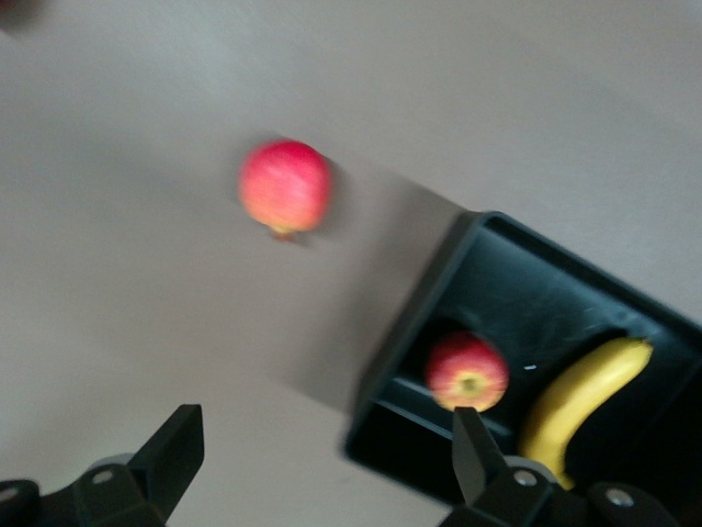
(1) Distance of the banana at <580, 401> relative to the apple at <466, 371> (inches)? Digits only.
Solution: 5.1
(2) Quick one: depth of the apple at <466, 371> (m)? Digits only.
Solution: 0.371
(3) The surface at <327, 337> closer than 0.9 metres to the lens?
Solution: yes
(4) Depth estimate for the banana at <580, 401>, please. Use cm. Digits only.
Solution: 40.6
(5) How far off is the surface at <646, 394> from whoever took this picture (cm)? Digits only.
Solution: 44.4
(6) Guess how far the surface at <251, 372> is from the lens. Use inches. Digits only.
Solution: 18.0
